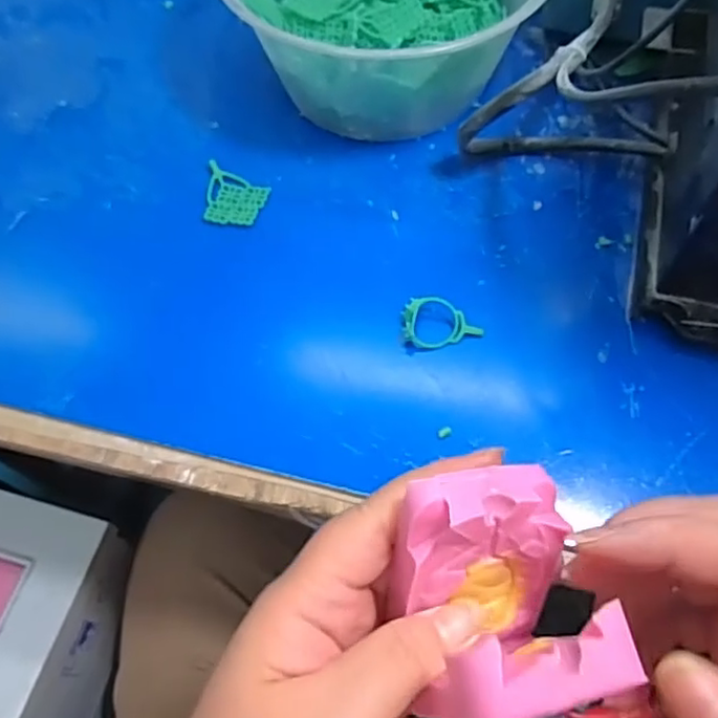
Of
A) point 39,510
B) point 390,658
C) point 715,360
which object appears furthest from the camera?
point 39,510

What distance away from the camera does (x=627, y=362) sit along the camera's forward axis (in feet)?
0.959

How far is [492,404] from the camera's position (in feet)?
0.935

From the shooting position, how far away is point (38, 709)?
0.403 m

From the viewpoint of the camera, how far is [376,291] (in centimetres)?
31.5

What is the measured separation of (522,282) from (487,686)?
20.1 centimetres

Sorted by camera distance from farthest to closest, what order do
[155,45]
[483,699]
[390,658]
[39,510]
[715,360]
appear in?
[39,510] → [155,45] → [715,360] → [390,658] → [483,699]

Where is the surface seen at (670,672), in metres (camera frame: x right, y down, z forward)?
(0.074, 0.075, 0.160)

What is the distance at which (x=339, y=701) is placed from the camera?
16.6cm

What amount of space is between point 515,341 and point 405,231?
80mm

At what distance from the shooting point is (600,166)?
0.343 metres

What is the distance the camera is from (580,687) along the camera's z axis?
0.507 ft

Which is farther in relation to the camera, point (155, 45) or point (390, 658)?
point (155, 45)

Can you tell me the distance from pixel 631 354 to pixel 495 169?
0.121 m

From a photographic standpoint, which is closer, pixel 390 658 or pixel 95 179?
pixel 390 658

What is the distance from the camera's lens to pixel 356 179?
1.131ft

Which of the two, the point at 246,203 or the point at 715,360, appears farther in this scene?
the point at 246,203

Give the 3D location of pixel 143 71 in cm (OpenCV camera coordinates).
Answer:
(-12.6, -16.7, 38.2)

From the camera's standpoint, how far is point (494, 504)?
0.181 metres

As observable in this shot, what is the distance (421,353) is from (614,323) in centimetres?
8.9

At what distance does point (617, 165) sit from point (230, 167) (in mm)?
203

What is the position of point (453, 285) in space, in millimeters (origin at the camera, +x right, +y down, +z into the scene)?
(45, -35, 313)

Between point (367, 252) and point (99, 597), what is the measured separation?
0.985 ft
